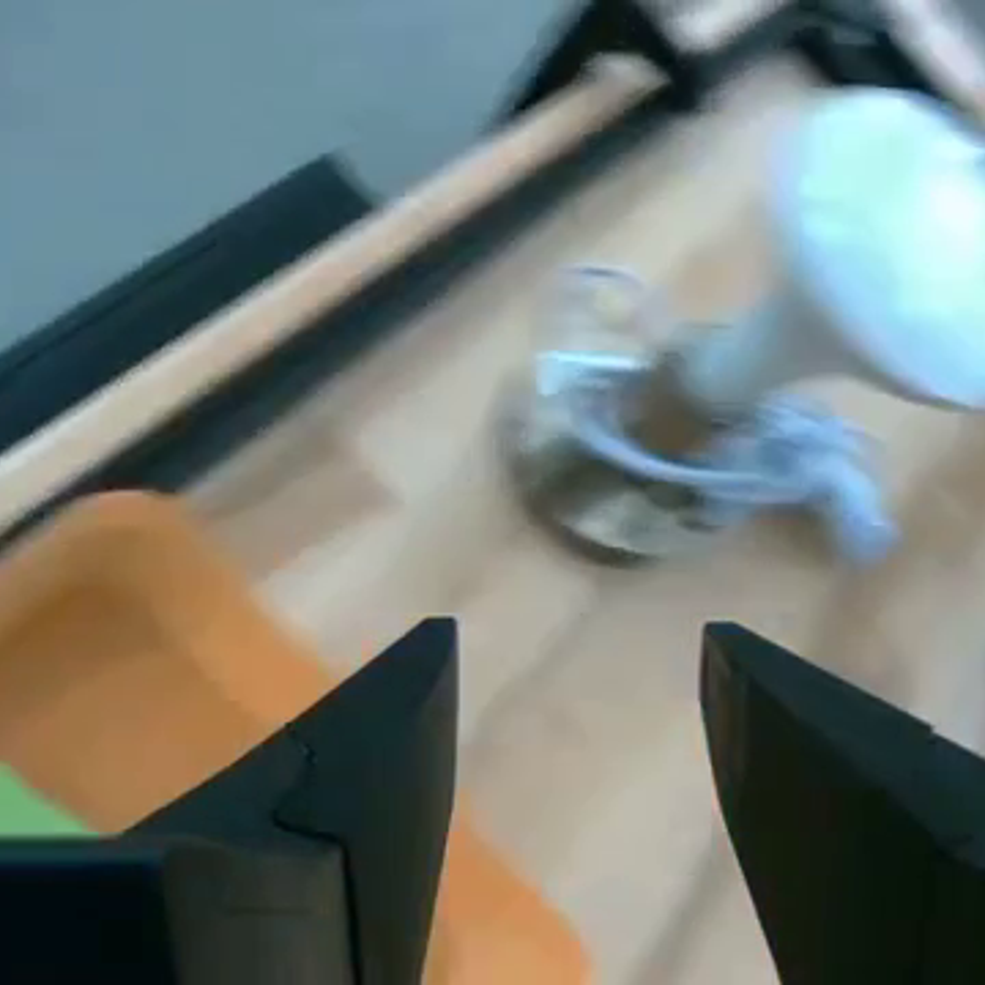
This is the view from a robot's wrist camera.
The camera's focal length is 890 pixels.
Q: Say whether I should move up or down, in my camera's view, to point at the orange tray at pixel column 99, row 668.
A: down
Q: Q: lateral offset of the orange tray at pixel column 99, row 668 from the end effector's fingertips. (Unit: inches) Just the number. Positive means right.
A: -5.2
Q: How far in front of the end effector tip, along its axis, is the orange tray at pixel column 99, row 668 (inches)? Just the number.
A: 5.4
